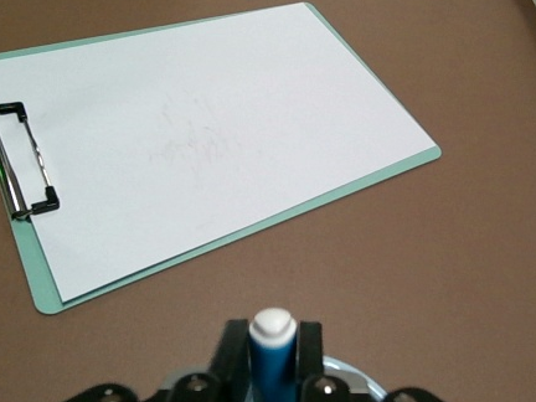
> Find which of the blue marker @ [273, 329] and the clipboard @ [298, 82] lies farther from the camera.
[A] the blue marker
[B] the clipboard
B
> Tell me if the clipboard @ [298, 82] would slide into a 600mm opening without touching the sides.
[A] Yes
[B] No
A
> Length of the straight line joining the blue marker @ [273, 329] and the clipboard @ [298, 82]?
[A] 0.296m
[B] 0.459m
A
